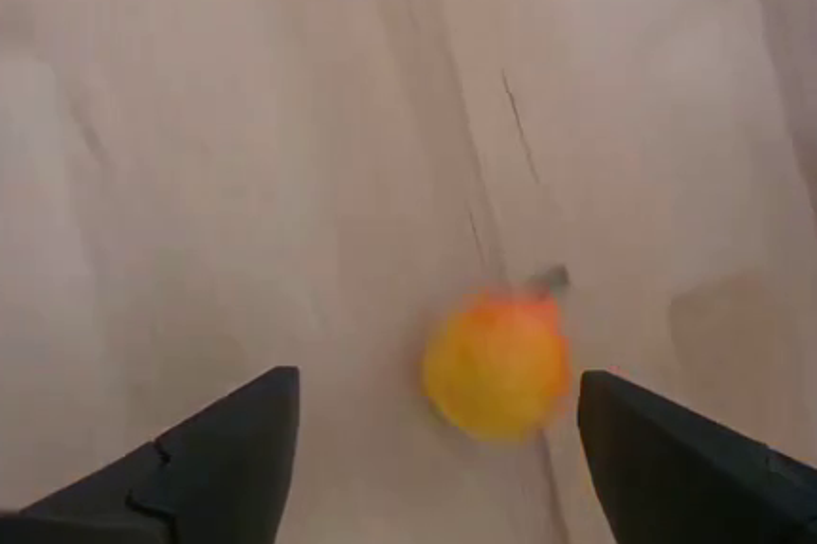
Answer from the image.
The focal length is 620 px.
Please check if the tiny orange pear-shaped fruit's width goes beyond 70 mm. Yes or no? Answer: no
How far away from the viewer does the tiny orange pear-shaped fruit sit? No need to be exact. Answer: about 124 mm
